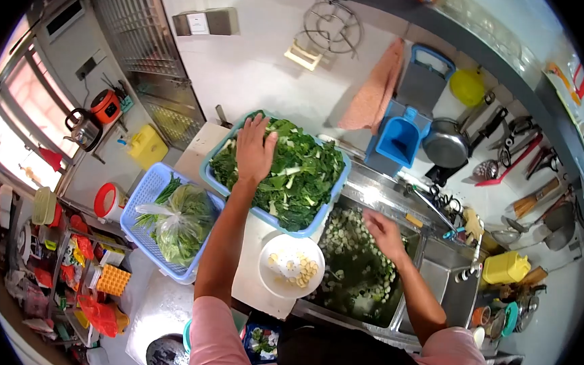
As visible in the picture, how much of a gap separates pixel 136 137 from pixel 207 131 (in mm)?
1243

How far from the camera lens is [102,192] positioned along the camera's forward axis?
4.284 ft

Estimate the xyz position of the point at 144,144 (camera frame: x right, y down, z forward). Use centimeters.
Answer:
(-139.1, -37.6, 157.0)

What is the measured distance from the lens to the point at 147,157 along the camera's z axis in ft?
5.221

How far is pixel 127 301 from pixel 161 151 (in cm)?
157.3

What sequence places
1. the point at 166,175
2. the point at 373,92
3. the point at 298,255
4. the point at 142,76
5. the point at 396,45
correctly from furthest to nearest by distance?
the point at 142,76
the point at 166,175
the point at 298,255
the point at 373,92
the point at 396,45

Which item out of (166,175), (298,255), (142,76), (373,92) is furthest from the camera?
(142,76)

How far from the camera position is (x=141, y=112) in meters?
1.492

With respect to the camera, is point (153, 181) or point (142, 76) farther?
point (142, 76)

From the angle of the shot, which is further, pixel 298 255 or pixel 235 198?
pixel 298 255

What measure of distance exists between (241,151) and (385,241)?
0.407 m

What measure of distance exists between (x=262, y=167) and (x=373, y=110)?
321 mm

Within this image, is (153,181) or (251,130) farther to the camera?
(153,181)

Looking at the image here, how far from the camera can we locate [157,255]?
62.3cm

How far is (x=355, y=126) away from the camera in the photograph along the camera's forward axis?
55.1cm

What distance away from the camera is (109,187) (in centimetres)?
130.6

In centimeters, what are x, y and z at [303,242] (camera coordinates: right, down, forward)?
(4.4, 21.7, 73.2)

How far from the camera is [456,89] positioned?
338mm

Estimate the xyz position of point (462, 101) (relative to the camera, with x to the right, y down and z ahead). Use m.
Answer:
(0.422, -0.207, 0.352)

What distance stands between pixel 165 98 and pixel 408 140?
1.612 m

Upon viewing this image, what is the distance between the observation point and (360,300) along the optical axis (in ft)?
2.554

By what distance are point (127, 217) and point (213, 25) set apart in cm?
80.5

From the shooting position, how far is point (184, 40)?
1.885 feet
